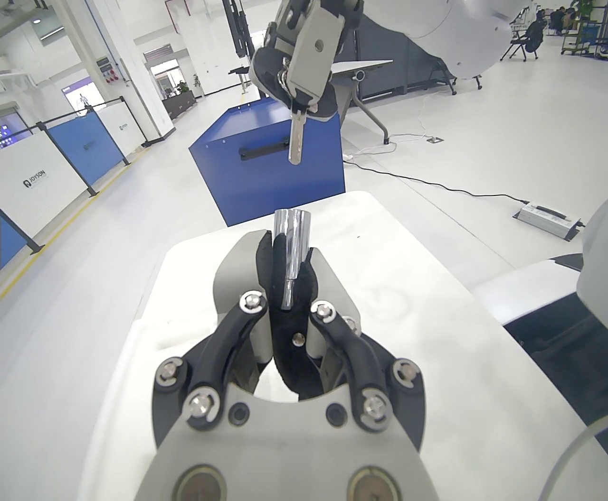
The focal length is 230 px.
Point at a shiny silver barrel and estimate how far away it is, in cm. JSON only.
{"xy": [292, 223], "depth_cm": 12.1}
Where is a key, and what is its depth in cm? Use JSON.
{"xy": [298, 117], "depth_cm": 13.0}
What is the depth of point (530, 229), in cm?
115.4
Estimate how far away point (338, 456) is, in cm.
5.1
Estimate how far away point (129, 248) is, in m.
1.96
